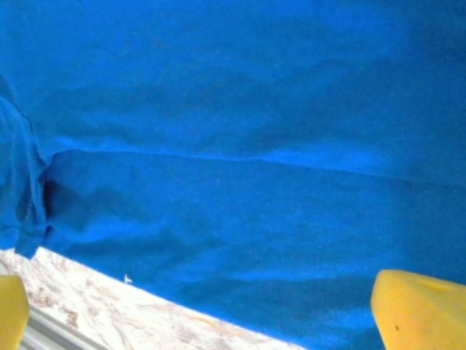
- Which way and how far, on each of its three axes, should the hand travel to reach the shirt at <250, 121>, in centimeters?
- right 2.9 cm, then up 0.6 cm, then forward 11.5 cm
